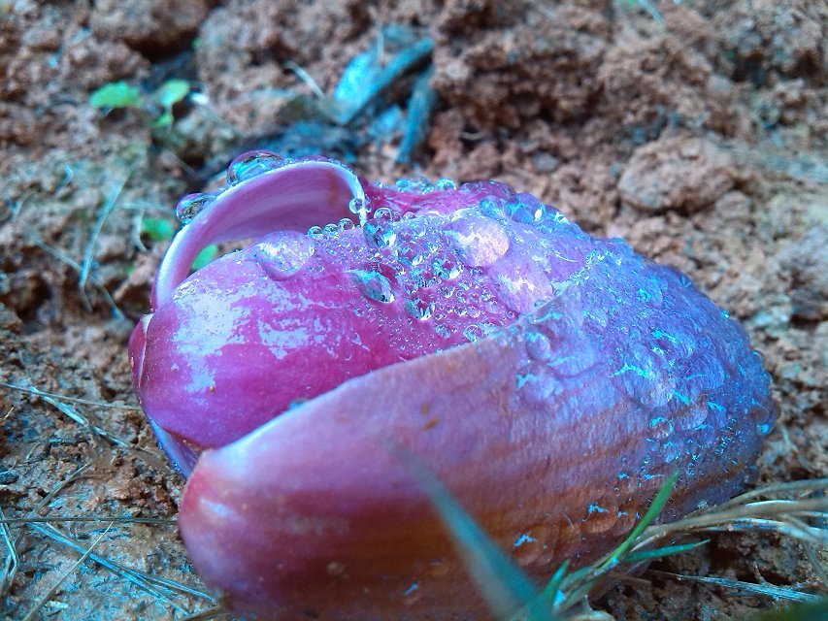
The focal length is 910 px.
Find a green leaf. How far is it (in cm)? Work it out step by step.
Pixel: (644, 520)
Endpoints: (606, 568), (678, 473)
Apparent size = sqrt((678 - 606)**2 + (568 - 473)**2) = 119 px
True size ~ 1.1 cm
Distance from the camera = focal length * true size / apparent size = 910 * 1.1 / 119 = 8.4 cm
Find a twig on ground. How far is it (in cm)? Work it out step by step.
Pixel: (96, 233)
Endpoints: (78, 289), (132, 168)
Apparent size = sqrt((132 - 78)**2 + (289 - 168)**2) = 133 px
True size ~ 2.0 cm
Distance from the camera = focal length * true size / apparent size = 910 * 2.0 / 133 = 13.7 cm
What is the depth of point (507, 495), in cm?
7.8
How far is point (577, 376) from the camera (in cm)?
8.3
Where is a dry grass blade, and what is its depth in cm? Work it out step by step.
Pixel: (127, 571)
Endpoints: (28, 525), (213, 601)
Apparent size = sqrt((213 - 28)**2 + (601 - 525)**2) = 200 px
True size ~ 2.0 cm
Distance from the camera = focal length * true size / apparent size = 910 * 2.0 / 200 = 9.1 cm
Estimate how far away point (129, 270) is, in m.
0.138
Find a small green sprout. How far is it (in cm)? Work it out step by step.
Pixel: (143, 101)
Endpoints: (89, 97), (185, 98)
Apparent size = sqrt((185 - 89)**2 + (98 - 97)**2) = 96 px
True size ~ 1.7 cm
Distance from the camera = focal length * true size / apparent size = 910 * 1.7 / 96 = 16.1 cm
